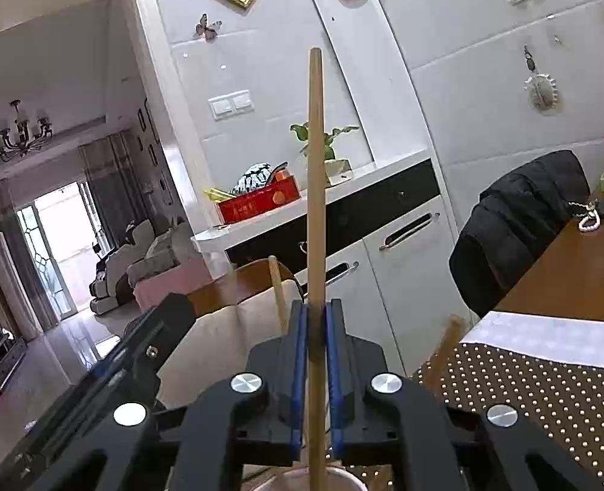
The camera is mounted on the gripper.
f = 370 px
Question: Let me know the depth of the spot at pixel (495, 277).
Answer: Roughly 62.1 centimetres.

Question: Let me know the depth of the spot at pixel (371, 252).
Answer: Roughly 122.8 centimetres.

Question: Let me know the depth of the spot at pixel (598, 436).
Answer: Roughly 19.8 centimetres.

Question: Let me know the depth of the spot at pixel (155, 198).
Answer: Roughly 497.3 centimetres.

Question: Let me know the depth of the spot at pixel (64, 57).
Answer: Roughly 254.1 centimetres.

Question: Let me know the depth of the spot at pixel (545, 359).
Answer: Roughly 31.8 centimetres.

